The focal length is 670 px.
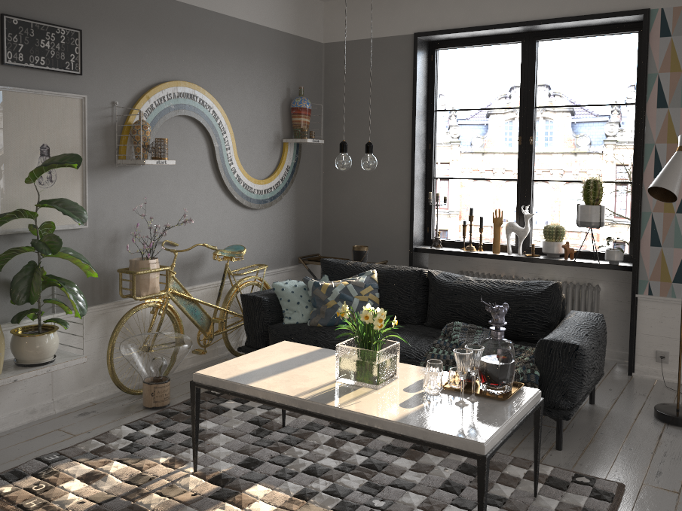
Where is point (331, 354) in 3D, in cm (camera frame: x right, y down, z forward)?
(-5, 51, 351)

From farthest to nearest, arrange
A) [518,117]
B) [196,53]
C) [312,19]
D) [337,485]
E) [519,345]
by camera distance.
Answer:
[518,117]
[312,19]
[196,53]
[519,345]
[337,485]

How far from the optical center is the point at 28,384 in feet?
12.7

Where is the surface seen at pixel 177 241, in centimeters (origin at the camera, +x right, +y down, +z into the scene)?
(-116, -10, 475)

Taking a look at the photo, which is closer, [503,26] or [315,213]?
[503,26]

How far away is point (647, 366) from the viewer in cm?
487

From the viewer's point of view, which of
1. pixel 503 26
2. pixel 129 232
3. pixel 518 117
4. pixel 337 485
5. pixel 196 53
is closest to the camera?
pixel 337 485

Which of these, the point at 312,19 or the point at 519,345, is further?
the point at 312,19

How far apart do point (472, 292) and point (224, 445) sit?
5.96 feet

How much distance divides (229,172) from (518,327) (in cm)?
241

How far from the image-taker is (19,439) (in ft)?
12.0

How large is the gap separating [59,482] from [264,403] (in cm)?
106

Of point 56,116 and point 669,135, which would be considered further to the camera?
point 669,135

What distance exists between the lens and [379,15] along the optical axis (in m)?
5.71

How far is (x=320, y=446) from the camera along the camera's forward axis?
358 cm

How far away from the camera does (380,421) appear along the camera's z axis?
266 centimetres

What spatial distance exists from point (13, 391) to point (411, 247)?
3.24 m

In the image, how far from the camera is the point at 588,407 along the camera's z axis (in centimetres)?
425

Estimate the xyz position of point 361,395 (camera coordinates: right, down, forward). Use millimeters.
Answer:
(87, 599, 2911)

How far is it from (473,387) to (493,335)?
25cm

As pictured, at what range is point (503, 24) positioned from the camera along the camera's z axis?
5.12 metres

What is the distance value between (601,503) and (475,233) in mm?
35703

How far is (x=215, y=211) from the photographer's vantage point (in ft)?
16.5
